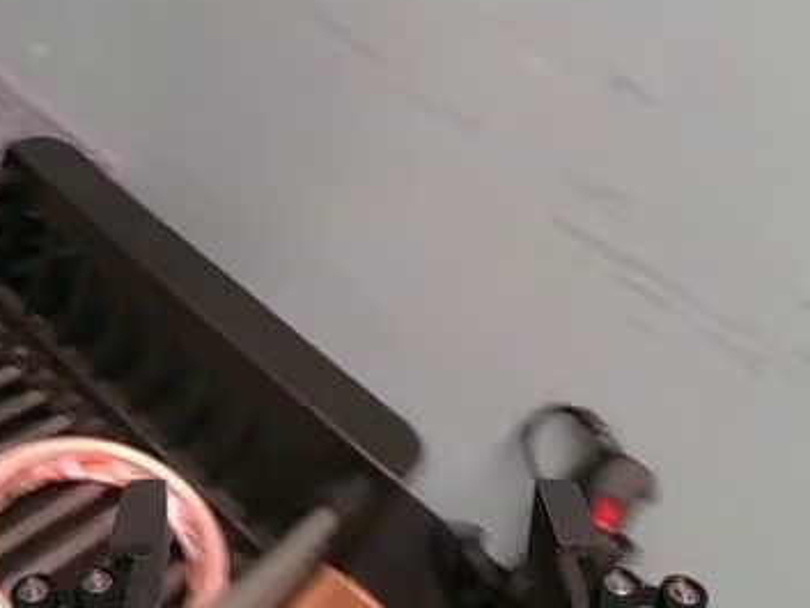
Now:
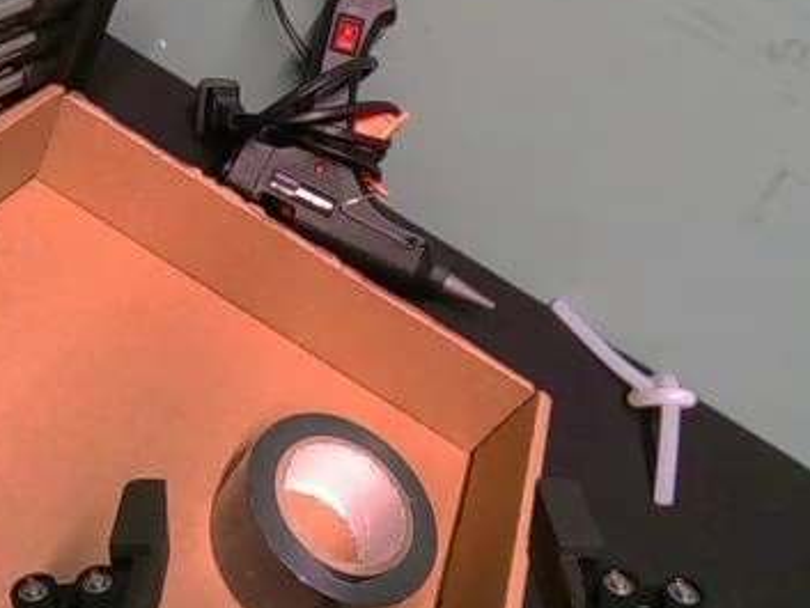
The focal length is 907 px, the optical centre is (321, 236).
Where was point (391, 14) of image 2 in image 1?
[649, 493]
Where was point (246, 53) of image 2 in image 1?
[491, 493]
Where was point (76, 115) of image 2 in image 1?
[348, 598]
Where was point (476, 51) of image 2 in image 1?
[736, 535]
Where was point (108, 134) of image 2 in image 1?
out of view
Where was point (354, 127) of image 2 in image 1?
out of view
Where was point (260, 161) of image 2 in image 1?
out of view
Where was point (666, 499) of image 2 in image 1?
out of view
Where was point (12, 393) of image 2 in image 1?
out of view
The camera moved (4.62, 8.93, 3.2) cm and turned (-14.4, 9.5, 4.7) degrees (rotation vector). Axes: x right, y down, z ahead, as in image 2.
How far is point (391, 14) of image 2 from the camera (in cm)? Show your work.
Match in image 1: (649, 493)
Lens distortion: small
With the camera's turn undone = (649, 493) rotated by (14.4, -9.5, -4.7) degrees = (488, 233)
Shift in y = 233 − 14 = 219 px
Pixels from centre = 233 − 236 = -3 px
Depth = (focal length × move down − pixels from centre × move ahead) / shift = (907 × 8.93 − (-3) × 3.2) / 219 = (8099.51 − (-9.6)) / 219 = 8109.11 / 219 = 37.0 cm
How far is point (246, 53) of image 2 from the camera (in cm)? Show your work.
Match in image 1: (491, 493)
Lens distortion: small
With the camera's turn undone = (491, 493) rotated by (14.4, -9.5, -4.7) degrees = (345, 248)
Shift in y = 248 − 53 = 195 px
Pixels from centre = 248 − 236 = 12 px
Depth = (focal length × move down − pixels from centre × move ahead) / shift = (907 × 8.93 − 12 × 3.2) / 195 = (8099.51 − 38.4) / 195 = 8061.11 / 195 = 41.3 cm
